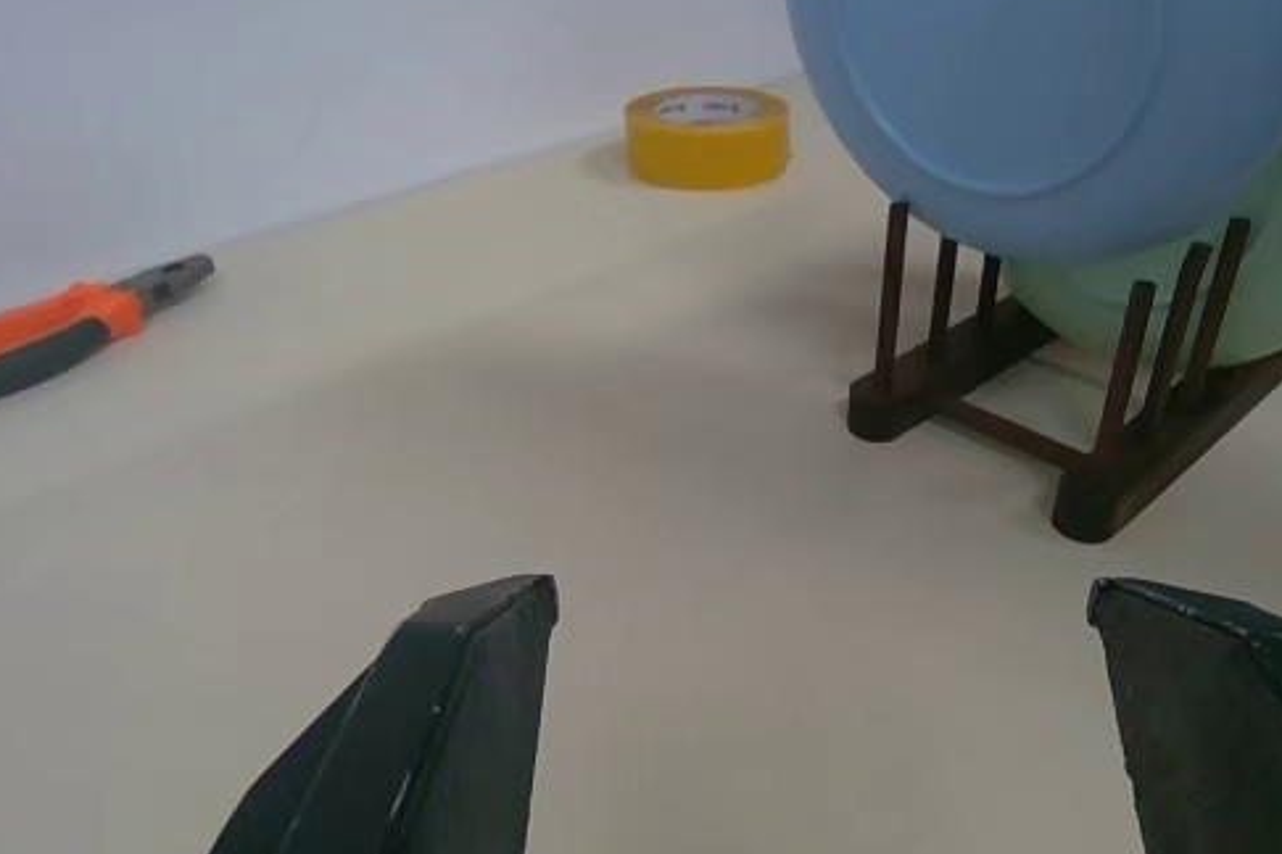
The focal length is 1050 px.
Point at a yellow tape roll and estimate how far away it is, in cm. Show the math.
Pixel: (695, 135)
Opposite edges: (629, 138), (787, 138)
Span in pixels = 787 − 629 = 158 px
Real span ≈ 10.0 cm
Distance = focal length × real span ÷ span in pixels = 1050 × 10.0 ÷ 158 = 66.5 cm
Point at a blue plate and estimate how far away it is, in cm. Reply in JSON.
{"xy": [1069, 69], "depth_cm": 29.9}
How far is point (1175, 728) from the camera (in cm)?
8.7
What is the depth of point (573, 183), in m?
0.655
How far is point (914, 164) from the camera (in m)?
0.343
